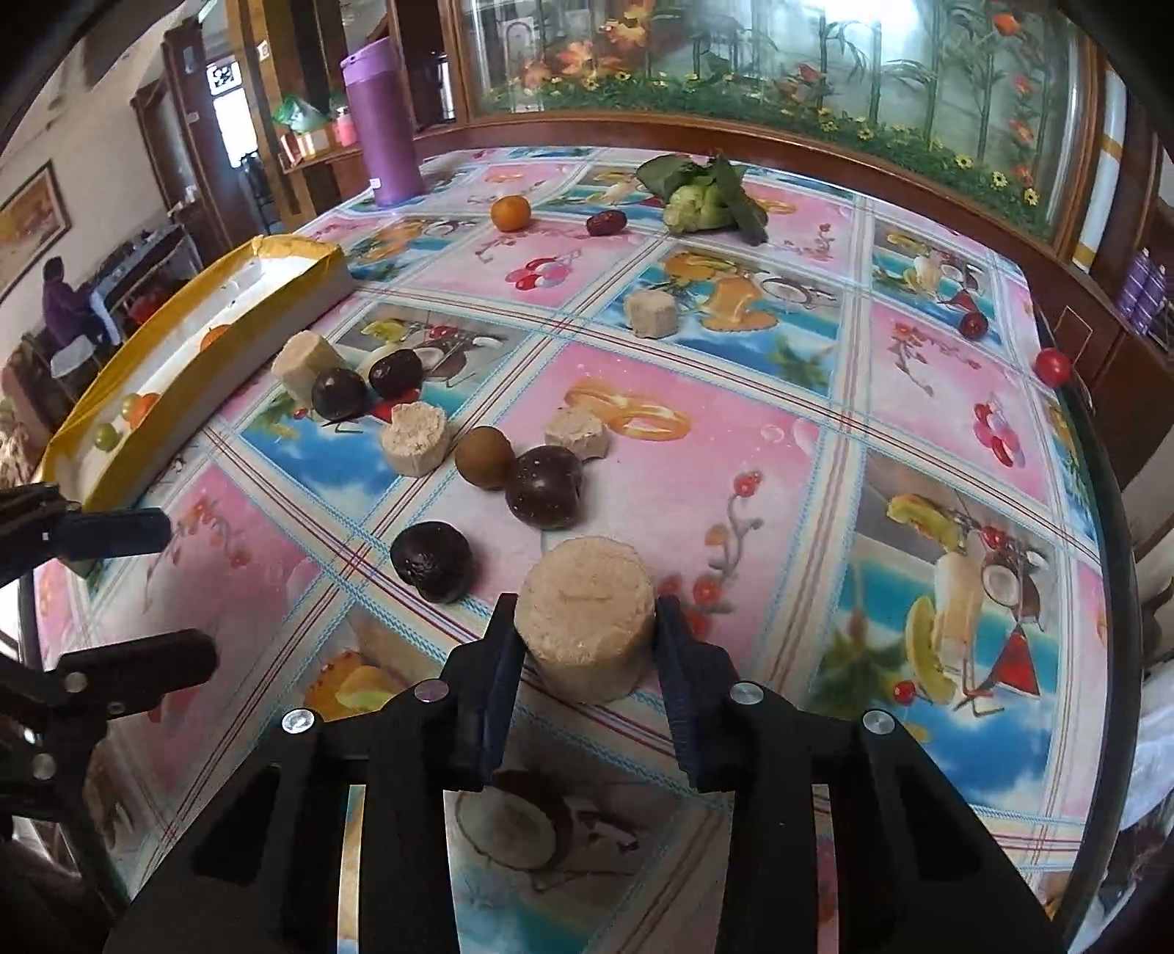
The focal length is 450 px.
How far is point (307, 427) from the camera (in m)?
0.193
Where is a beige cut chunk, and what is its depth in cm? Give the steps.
Position in the image: (585, 601)
Edge pixels: (515, 618), (653, 621)
Apparent span = √((653 - 515)² + (621 - 618)²) = 138 px
Physical span ≈ 3.1 cm
Distance from the camera = focal length × physical span / apparent span = 450 × 3.1 / 138 = 10.1 cm
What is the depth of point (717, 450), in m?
0.167
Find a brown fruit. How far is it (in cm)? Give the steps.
Position in the image: (483, 455)
Edge pixels: (473, 484), (494, 427)
Apparent span = √((494 - 473)² + (484 - 427)²) = 61 px
Physical span ≈ 2.1 cm
Distance from the camera = focal length × physical span / apparent span = 450 × 2.1 / 61 = 15.5 cm
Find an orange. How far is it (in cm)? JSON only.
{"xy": [511, 213], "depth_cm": 29.5}
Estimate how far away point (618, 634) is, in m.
0.094
